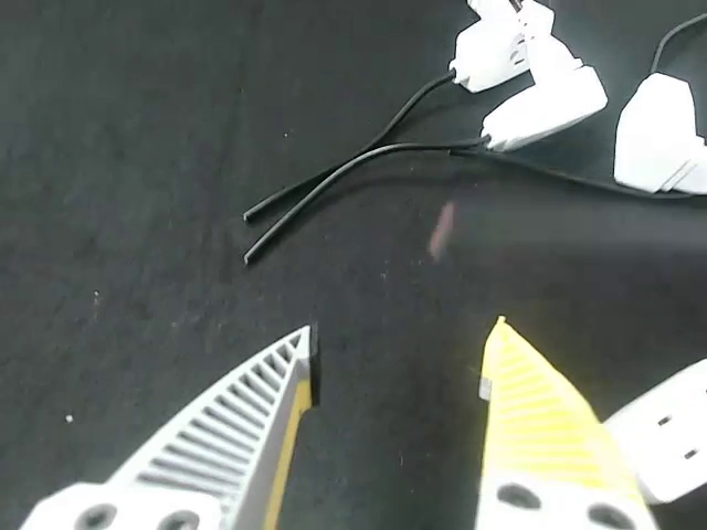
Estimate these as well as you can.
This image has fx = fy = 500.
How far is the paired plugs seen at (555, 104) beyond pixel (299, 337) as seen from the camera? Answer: 10 cm
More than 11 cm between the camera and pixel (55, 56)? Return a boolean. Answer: True
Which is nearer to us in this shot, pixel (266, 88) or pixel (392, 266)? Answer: Pixel (392, 266)
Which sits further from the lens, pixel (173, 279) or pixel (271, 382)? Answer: Pixel (173, 279)
